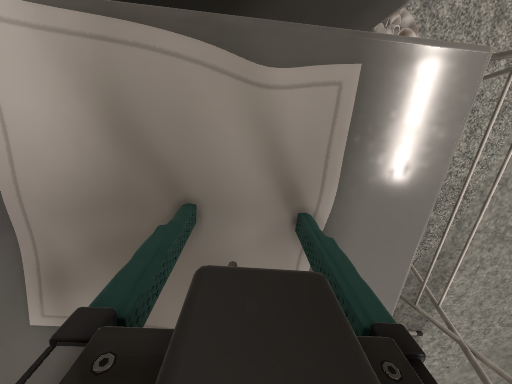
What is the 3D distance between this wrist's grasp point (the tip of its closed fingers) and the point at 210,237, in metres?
0.04

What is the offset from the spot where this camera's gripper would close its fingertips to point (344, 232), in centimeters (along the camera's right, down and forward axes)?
(8.3, 1.4, 1.0)

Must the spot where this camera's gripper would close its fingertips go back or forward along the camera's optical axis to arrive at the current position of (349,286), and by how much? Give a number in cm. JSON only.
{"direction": "back", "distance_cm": 7.6}

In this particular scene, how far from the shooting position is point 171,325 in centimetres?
20.1

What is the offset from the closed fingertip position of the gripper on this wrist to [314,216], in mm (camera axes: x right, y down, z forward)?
(55, -1, 3)

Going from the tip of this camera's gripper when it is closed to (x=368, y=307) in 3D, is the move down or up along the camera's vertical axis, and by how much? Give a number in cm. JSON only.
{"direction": "down", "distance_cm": 2.4}

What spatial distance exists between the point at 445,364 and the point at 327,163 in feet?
7.79

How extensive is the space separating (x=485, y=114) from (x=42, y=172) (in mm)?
1546

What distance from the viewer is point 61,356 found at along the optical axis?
0.05 m

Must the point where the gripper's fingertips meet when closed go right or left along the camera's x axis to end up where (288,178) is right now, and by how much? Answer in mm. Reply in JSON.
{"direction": "right", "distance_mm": 32}

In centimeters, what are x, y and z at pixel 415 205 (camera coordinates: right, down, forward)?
(13.3, 1.1, 17.2)

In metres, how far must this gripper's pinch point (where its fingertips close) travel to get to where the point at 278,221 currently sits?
0.03

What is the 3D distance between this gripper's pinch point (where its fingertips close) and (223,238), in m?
0.03

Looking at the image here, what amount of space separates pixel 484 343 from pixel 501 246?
847 millimetres

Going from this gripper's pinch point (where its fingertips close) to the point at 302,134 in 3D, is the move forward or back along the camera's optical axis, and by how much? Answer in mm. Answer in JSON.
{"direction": "back", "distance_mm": 19}

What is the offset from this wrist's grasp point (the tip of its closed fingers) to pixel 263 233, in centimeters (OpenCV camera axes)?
(1.3, 1.4, 0.6)

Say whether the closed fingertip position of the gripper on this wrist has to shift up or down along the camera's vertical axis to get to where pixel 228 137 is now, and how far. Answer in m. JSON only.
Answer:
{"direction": "up", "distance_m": 0.060}

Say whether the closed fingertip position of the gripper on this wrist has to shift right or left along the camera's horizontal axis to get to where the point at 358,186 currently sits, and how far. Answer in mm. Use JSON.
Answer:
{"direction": "right", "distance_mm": 89}

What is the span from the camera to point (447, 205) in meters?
1.13

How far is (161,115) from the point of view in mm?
141
